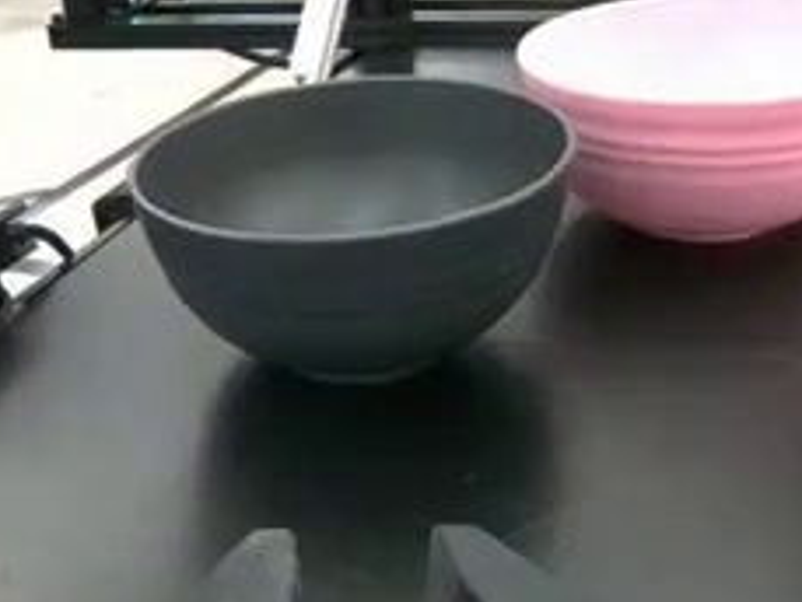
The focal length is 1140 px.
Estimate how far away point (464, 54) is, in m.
0.72
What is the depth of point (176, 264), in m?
0.36
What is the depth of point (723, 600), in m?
0.28
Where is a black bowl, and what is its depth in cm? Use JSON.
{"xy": [351, 204], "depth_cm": 44.5}
